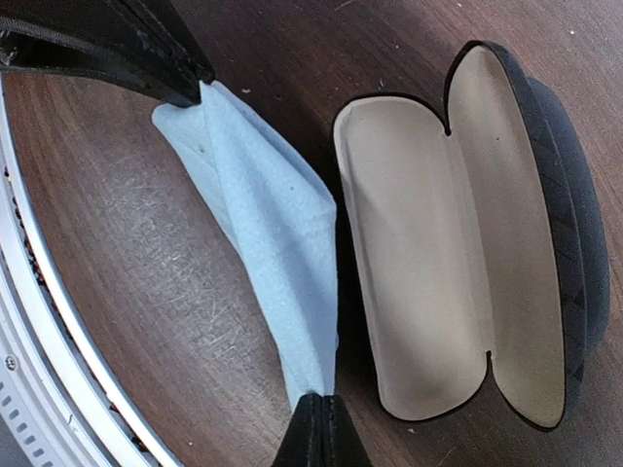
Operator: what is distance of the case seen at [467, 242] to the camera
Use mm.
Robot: The case seen at [467, 242] sits about 143 millimetres away.
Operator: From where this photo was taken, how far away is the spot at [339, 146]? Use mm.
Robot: Depth: 144 millimetres.
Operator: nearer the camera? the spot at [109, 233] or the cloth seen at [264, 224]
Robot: The cloth seen at [264, 224] is in front.
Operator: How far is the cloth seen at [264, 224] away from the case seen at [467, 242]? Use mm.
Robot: Around 100 millimetres, point to point.
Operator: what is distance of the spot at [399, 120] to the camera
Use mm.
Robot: Its depth is about 155 millimetres.
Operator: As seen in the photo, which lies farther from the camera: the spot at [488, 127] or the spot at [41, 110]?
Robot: The spot at [41, 110], it's more distant.
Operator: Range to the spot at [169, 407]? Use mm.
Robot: I'd estimate 150 millimetres.
